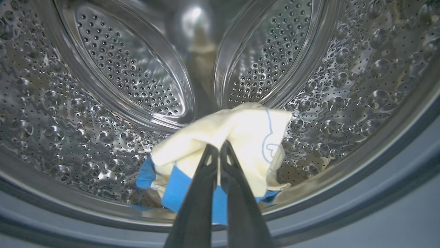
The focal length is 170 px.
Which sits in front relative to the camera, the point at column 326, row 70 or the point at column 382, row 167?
the point at column 382, row 167
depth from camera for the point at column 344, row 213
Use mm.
135 mm
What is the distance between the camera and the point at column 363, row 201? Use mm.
131 mm
